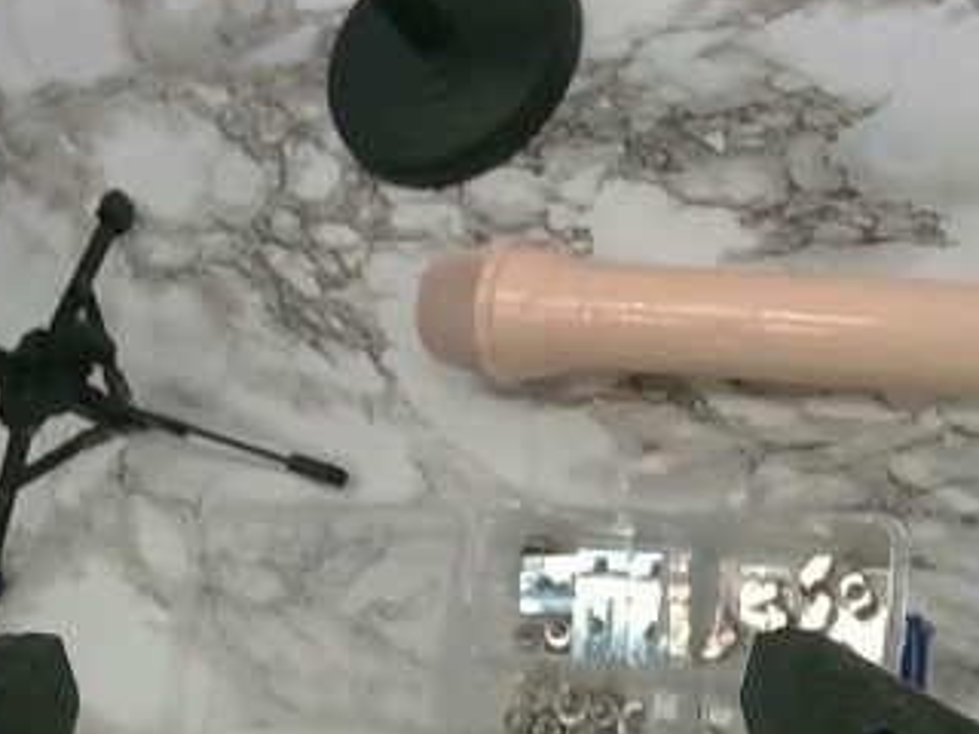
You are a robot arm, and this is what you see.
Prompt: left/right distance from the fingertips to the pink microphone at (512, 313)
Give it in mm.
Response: Right 26 mm

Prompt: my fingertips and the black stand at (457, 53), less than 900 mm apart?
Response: Yes

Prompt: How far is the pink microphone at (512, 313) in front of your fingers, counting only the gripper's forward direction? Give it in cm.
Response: Roughly 21.8 cm

